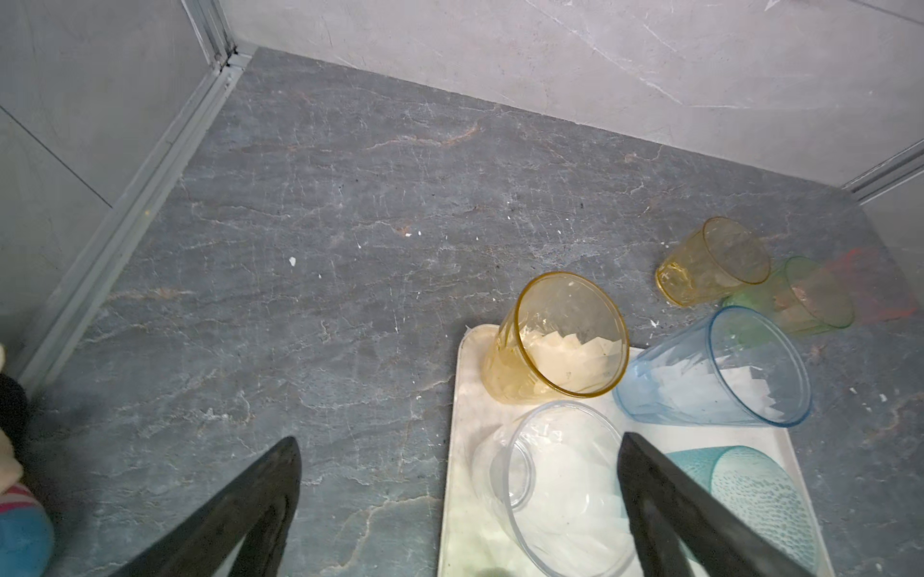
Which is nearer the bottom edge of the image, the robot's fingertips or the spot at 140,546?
The spot at 140,546 is closer to the bottom edge than the robot's fingertips.
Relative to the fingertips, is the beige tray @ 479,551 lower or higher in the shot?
The beige tray @ 479,551 is lower in the shot.
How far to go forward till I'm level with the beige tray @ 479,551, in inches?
The beige tray @ 479,551 is 3.3 inches ahead.
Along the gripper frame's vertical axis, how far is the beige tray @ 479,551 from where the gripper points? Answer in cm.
It's 22.9 centimetres down.
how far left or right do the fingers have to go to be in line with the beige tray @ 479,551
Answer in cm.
Maybe 1.5 centimetres right.
